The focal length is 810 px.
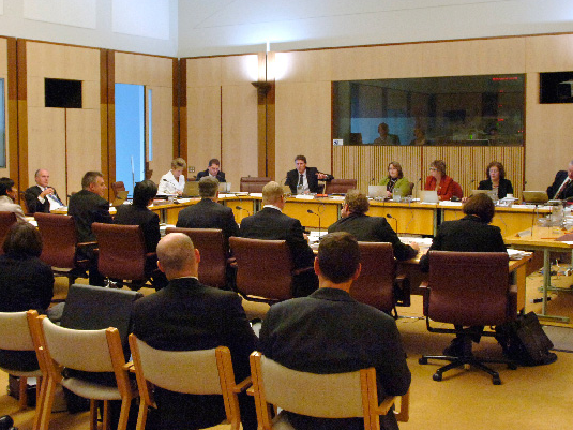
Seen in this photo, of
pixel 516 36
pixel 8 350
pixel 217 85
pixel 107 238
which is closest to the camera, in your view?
pixel 8 350

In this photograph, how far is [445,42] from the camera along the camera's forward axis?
41.7ft

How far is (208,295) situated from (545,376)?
119 inches

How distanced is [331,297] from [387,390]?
0.45 meters

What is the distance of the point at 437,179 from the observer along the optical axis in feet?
36.5

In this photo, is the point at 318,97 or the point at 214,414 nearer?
the point at 214,414

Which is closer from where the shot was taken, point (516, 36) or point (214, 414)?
point (214, 414)

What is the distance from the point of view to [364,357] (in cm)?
316

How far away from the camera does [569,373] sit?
568cm

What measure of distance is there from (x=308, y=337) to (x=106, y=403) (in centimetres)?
152

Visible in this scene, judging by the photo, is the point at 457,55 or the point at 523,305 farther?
the point at 457,55

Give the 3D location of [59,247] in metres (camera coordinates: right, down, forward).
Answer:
(-2.15, 0.30, 7.47)

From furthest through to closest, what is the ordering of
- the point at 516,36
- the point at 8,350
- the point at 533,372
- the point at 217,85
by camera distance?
the point at 217,85 > the point at 516,36 > the point at 533,372 > the point at 8,350

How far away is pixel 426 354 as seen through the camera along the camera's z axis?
243 inches

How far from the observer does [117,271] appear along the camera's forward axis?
277 inches

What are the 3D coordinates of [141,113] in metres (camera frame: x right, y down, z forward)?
(-2.60, -1.83, 14.37)

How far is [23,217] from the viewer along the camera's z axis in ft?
25.6

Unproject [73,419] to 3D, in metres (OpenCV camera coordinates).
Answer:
(-1.23, 1.18, 4.55)

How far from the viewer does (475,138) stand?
1256 cm

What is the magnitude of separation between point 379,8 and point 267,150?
306 centimetres

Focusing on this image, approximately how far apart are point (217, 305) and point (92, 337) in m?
0.61

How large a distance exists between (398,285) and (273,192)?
1.36 meters

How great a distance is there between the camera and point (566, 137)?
1190 centimetres
